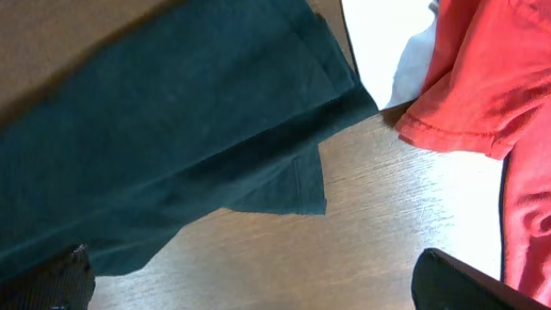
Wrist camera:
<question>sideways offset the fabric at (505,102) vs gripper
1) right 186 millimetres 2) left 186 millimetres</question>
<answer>1</answer>
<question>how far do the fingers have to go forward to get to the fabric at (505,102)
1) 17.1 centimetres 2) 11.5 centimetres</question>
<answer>1</answer>
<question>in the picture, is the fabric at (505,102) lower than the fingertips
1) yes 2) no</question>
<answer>2</answer>
